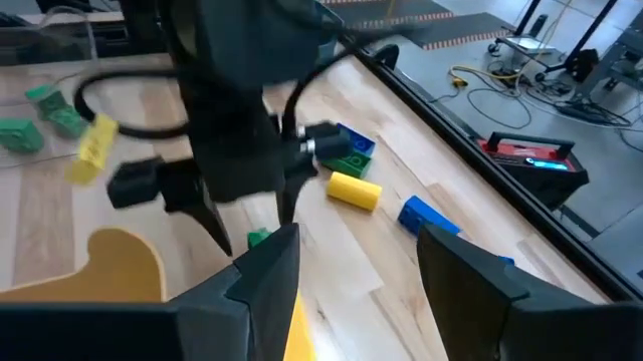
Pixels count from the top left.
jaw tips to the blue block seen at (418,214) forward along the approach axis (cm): 23
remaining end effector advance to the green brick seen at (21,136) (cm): 26
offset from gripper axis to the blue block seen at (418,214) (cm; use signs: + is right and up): (9, -10)
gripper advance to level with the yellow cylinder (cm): 26
